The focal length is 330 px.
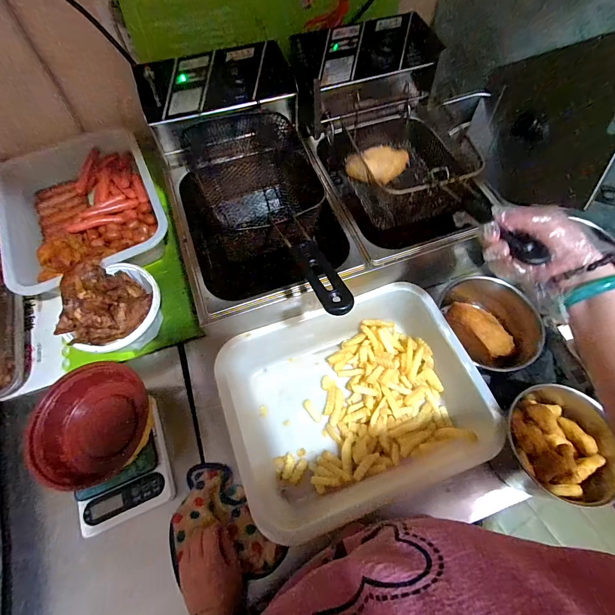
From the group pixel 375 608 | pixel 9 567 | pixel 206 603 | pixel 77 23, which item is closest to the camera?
pixel 375 608

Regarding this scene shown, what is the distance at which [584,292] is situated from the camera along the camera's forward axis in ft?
1.10

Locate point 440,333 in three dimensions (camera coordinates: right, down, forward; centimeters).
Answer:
(22.0, 4.3, 53.7)

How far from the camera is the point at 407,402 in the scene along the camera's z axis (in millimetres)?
554

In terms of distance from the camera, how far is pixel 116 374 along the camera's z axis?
1.857ft

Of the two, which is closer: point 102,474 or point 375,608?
point 375,608

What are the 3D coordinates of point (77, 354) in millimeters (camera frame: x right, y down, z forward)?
(-429, 89, 609)

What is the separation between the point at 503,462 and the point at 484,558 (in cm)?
35.9

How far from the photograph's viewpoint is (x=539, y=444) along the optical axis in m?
0.48

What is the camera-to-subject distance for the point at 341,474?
1.664ft

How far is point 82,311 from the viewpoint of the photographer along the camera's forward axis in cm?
50.1

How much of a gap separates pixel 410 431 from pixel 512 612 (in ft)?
1.19

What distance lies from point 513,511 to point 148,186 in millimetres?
1033

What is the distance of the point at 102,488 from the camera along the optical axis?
1.628 ft

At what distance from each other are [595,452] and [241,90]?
789 millimetres

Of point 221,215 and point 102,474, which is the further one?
point 221,215

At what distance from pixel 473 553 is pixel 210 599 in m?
0.38

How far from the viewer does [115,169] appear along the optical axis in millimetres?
756

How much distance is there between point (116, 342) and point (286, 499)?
37.3 centimetres

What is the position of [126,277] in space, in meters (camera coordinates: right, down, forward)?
(-0.327, -0.054, 0.591)

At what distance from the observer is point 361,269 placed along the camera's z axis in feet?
1.73

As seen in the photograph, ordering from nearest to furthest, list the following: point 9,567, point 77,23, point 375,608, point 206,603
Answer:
point 375,608
point 206,603
point 9,567
point 77,23

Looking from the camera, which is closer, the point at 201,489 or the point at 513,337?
the point at 201,489
